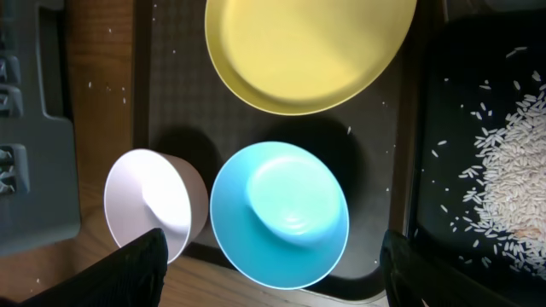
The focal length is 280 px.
Move the end effector until it points at the black tray at pixel (x=474, y=43) — how far in each direction, sideways and vertical? (in mm)
153 millimeters right and 60 millimeters up

How much farther forward along the approach axis is the light-blue bowl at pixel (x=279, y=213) than the fingertips? (in mm)
148 millimeters

How far does the arm still need to advance before the fingertips are even with the black tray at pixel (x=474, y=43)? (in mm)
150 millimeters

left/right distance from the fingertips to the light-blue bowl
(in mm)
8 millimeters right

